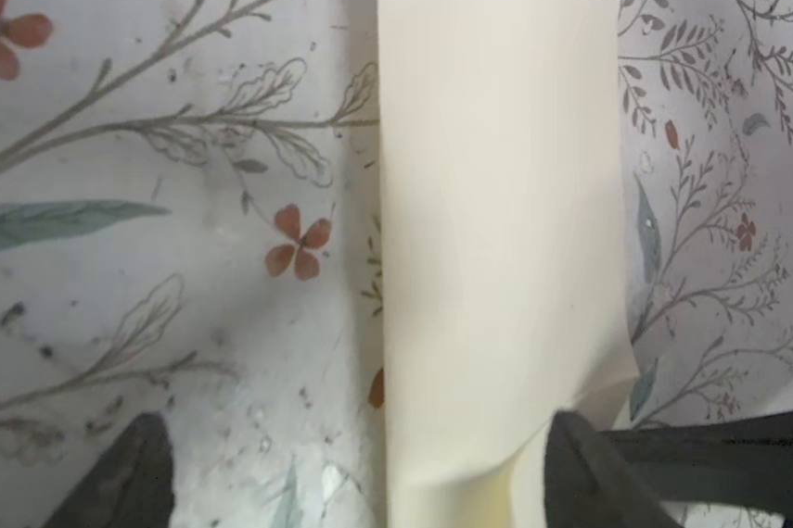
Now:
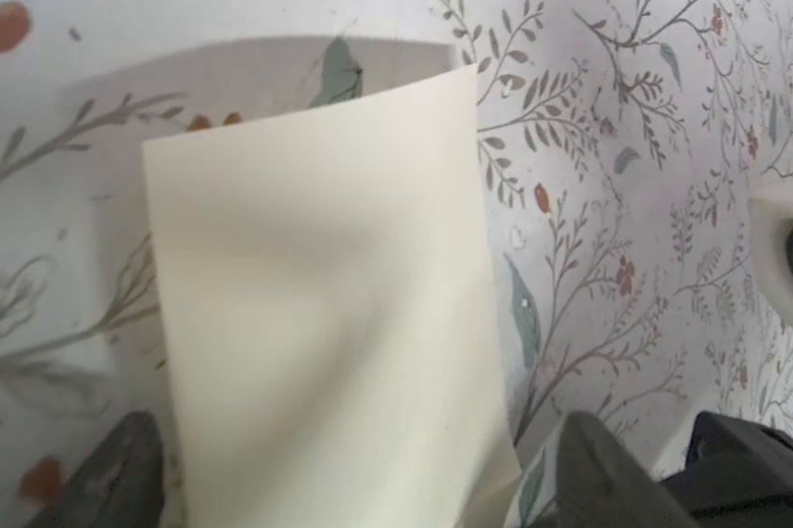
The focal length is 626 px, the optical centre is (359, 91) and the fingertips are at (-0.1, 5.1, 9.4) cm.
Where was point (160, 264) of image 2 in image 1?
[380, 88]
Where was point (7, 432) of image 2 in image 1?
[270, 176]
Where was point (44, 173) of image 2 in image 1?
out of view
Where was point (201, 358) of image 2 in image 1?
[401, 161]
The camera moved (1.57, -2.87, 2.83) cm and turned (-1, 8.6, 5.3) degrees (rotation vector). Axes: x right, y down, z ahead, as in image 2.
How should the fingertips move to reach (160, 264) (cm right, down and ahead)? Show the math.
Match in image 1: (380, 88)
Lens distortion: small
With the camera's turn undone = (380, 88) rotated by (1, -8.6, -5.3) degrees = (285, 79)
Disparity in y = 79 - 264 = -185 px
Pixels from centre = 79 - 91 = -12 px
Depth = (focal length * move down - pixels from centre * move ahead) / disparity = (626 * (-2.87) - (-12) * 2.83) / (-185) = (-1796.62 - (-33.96)) / (-185) = -1762.66 / (-185) = 9.5 cm
Right of the camera = (x - centre x) * depth / focal length = (160 - 359) * 9.5 / 626 = -3.0 cm
Down from the camera = (y - centre y) * depth / focal length = (264 - 91) * 9.5 / 626 = 2.6 cm
Offset = (right, down, depth) - fingertips = (-3.0, 2.6, 9.5) - (-0.1, 5.1, 9.4) = (-2.9, -2.5, 0.1) cm
If I closed now, would that point be between the fingertips? no
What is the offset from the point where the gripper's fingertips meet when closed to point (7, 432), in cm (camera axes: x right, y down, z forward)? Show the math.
Match in image 1: (270, 176)
Lens distortion: small
With the camera's turn undone = (270, 176) rotated by (1, -8.6, -5.3) degrees = (180, 180)
Disparity in y = 180 - 432 = -252 px
Pixels from centre = 180 - 91 = 89 px
Depth = (focal length * move down - pixels from centre * move ahead) / disparity = (626 * (-2.87) - 89 * 2.83) / (-252) = (-1796.62 - 251.87) / (-252) = -2048.49 / (-252) = 8.1 cm
Right of the camera ~ -4.5 cm
Down from the camera ~ 4.2 cm
Offset = (right, down, depth) - fingertips = (-4.5, 4.2, 8.1) - (-0.1, 5.1, 9.4) = (-4.4, -0.9, -1.3) cm
If I closed now, would that point be between the fingertips? maybe
